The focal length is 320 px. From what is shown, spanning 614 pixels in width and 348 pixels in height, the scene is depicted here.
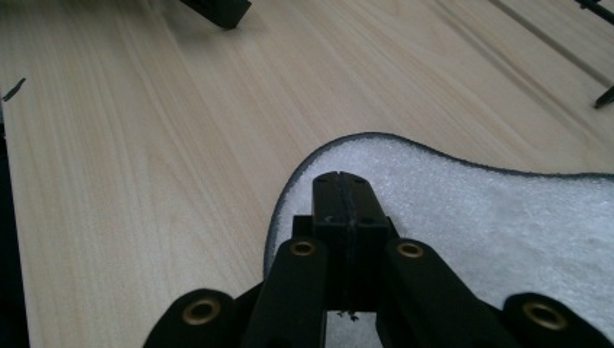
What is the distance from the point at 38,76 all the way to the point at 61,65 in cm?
1.5

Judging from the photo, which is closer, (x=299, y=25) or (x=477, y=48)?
(x=477, y=48)

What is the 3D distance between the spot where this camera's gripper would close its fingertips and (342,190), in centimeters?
1.9

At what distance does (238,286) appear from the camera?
130 mm

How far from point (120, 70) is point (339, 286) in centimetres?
19.5

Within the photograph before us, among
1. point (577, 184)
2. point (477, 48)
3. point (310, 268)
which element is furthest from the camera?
point (477, 48)

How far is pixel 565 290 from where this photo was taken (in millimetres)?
119

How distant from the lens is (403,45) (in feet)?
0.60

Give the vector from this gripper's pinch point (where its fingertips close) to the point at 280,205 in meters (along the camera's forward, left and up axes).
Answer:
(0.033, 0.021, -0.008)

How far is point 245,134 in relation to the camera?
0.17 meters

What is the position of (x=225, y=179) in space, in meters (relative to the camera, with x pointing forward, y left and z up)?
(0.154, 0.040, -0.003)

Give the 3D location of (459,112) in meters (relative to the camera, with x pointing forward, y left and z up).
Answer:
(0.159, -0.078, 0.031)

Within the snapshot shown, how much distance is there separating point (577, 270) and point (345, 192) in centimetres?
10.4

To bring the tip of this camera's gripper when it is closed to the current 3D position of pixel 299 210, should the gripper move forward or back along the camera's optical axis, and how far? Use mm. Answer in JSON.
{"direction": "forward", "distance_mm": 28}

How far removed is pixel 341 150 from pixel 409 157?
0.03m

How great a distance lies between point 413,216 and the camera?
137mm

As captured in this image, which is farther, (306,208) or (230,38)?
(230,38)

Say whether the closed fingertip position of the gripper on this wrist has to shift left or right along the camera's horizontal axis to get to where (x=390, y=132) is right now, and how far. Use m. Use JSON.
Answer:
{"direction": "right", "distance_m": 0.033}

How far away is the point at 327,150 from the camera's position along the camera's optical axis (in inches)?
6.15

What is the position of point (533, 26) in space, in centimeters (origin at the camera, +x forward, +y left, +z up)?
(18.1, -13.1, 8.5)

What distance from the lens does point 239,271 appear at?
0.13 m

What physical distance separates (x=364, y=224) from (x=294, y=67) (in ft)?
0.43

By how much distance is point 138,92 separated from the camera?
0.19 meters

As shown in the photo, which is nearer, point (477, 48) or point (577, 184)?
point (577, 184)

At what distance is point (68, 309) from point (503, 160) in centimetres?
20.3

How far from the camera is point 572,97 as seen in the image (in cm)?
15.7

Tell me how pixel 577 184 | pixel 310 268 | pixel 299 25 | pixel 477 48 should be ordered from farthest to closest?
pixel 299 25, pixel 477 48, pixel 577 184, pixel 310 268
